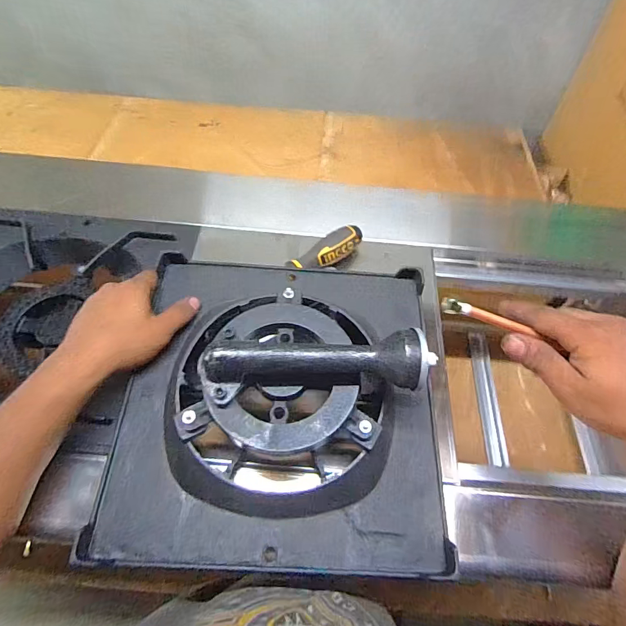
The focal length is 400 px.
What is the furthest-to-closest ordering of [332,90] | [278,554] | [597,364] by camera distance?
[332,90] > [278,554] > [597,364]

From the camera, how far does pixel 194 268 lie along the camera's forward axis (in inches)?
17.95

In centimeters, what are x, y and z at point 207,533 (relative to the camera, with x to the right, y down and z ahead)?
(-8.8, 18.4, 32.9)

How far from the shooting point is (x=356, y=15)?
3.179ft

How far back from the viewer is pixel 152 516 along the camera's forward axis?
0.33 metres

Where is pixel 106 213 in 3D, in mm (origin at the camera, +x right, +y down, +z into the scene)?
(-279, -134, 535)

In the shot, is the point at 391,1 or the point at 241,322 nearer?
the point at 241,322

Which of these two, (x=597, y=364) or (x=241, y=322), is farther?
(x=241, y=322)

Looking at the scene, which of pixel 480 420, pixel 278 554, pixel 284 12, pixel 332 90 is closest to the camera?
pixel 278 554

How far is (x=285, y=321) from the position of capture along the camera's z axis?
0.36 meters

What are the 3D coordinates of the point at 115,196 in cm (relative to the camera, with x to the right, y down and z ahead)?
(-27.0, -16.0, 54.1)

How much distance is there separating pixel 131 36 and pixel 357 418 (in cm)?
130.0

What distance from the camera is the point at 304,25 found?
39.65 inches

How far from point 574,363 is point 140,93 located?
1.40 metres

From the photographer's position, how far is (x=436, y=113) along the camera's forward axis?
1141mm

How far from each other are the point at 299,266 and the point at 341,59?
2.830ft

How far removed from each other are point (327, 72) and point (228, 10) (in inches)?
11.46

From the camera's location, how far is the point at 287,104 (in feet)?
3.90

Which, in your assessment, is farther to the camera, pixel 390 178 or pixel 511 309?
pixel 390 178

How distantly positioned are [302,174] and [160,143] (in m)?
0.38

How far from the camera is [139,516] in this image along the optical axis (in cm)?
33.4

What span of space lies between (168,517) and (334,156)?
3.165 feet

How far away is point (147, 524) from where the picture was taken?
0.33m
